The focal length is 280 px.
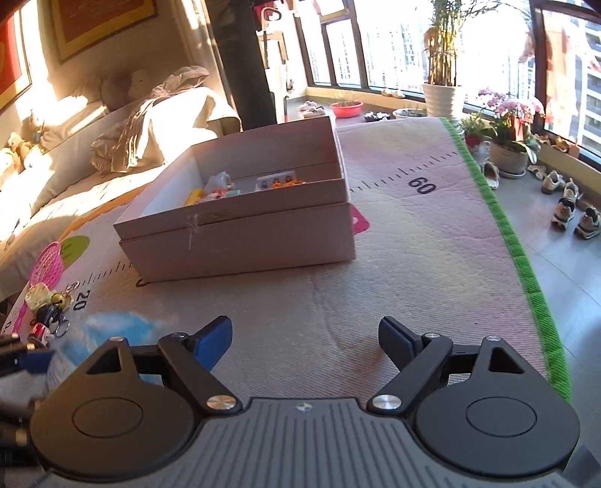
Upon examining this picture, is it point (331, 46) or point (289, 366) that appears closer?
point (289, 366)

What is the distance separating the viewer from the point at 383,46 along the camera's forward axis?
89.27 inches

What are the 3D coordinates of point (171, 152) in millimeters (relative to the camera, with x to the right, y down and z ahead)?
(-464, -349, 856)

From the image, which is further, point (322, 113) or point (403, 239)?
point (322, 113)

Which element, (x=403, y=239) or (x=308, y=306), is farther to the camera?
(x=403, y=239)

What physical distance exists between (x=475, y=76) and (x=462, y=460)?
229.7cm

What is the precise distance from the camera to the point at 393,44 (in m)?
2.165

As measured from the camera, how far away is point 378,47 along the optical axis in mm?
2324

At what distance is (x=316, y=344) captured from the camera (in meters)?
0.164

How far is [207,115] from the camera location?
852mm

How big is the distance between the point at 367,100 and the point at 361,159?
9.310 ft

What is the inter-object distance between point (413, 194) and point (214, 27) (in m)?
1.440

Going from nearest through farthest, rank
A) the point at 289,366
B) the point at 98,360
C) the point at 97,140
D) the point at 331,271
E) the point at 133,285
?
1. the point at 98,360
2. the point at 289,366
3. the point at 331,271
4. the point at 133,285
5. the point at 97,140

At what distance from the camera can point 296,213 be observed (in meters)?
0.186

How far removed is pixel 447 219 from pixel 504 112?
1.477 m

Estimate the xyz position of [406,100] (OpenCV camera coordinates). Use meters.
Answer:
(0.951, -1.414, 2.199)

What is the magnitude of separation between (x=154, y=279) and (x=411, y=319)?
0.222 meters

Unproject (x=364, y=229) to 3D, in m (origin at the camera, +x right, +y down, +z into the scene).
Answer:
(0.052, -0.020, 0.241)

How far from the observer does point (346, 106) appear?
2.590 m

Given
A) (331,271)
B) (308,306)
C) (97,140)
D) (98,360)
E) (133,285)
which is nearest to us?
(98,360)

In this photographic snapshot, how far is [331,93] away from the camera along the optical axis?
321.1 centimetres

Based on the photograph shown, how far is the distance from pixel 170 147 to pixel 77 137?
2.843ft

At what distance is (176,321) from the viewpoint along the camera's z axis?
0.198m
